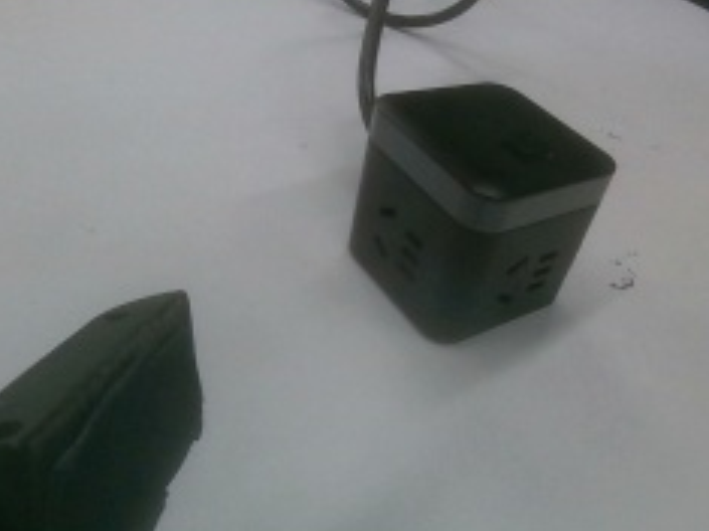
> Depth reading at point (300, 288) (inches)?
Point (300, 288) sits about 8.5 inches away.
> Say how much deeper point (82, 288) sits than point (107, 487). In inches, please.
Point (82, 288) sits 5.3 inches further back.
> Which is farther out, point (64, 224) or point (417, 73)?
The farther one is point (417, 73).
